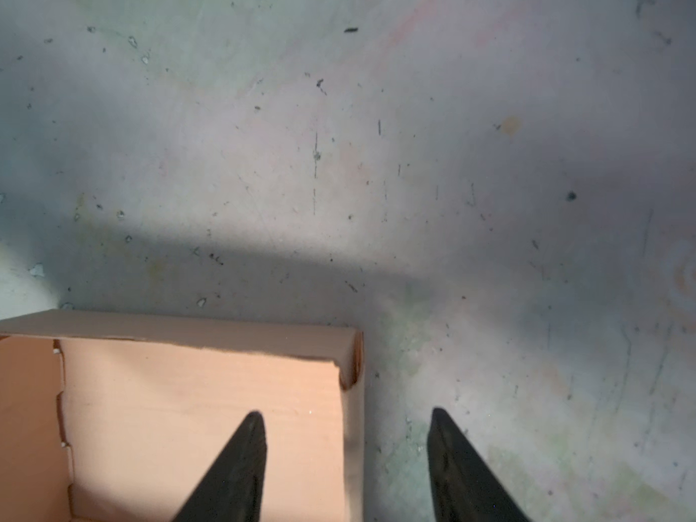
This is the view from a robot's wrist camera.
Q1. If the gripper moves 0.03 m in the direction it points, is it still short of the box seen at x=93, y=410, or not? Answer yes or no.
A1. Yes

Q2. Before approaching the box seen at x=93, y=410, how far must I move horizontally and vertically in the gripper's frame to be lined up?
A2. It's 12.0 cm to the left and 5.9 cm down in the gripper's frame.

